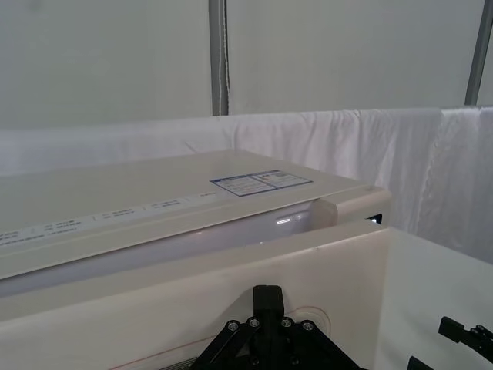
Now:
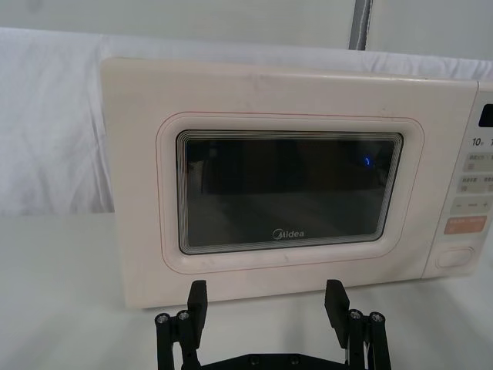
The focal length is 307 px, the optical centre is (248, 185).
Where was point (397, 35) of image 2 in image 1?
[258, 84]
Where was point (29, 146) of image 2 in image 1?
out of view
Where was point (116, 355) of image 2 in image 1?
out of view
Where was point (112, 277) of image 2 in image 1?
out of view
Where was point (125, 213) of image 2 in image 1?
out of view
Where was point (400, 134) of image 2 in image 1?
hidden
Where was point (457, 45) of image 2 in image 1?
[313, 91]
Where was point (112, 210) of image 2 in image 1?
out of view
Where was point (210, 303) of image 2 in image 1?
out of view
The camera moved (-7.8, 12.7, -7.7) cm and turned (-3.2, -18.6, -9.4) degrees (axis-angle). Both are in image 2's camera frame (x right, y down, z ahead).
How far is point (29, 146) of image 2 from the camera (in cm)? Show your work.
In image 1: out of view, so can't triangulate
Depth ≈ 54.9 cm
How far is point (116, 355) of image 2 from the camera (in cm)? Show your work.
In image 1: out of view, so can't triangulate
Depth ≈ 28.1 cm
